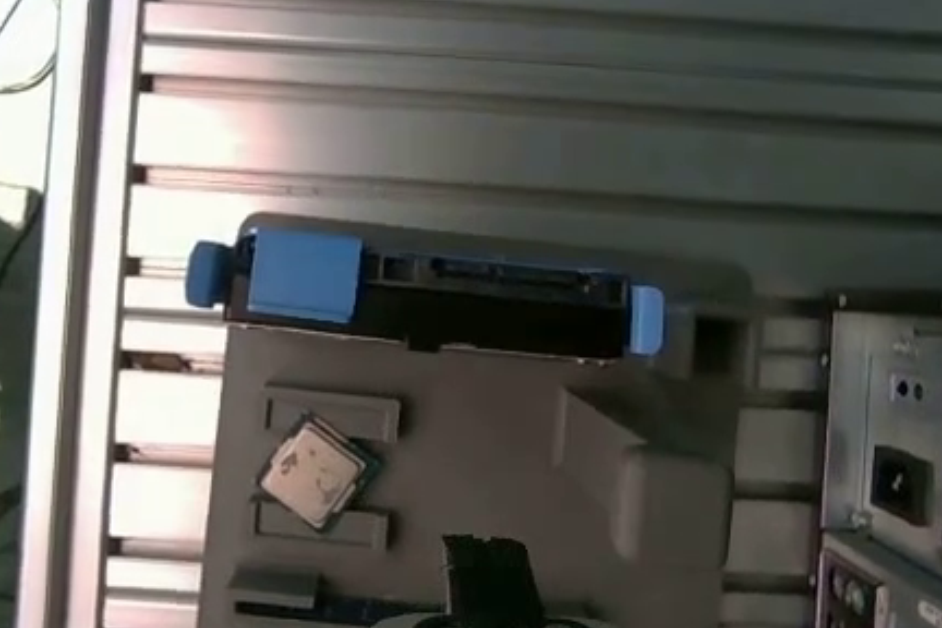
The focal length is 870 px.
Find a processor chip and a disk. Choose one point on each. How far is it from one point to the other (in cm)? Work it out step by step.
Processor chip: pixel (317, 472), depth ≈ 34.9 cm
Disk: pixel (465, 308), depth ≈ 21.6 cm
Offset across the image ≈ 9.2 cm
Depth offset = 34.9 − 21.6 = 13.3 cm
Distance = √(offset across the image² + depth offset²) = √(9.2² + 13.3²) = 16.2 cm
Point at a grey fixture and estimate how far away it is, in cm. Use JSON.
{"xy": [465, 435], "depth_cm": 36.2}
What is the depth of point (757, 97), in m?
0.376
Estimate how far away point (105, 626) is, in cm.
36.7
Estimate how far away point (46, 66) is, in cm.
121.5
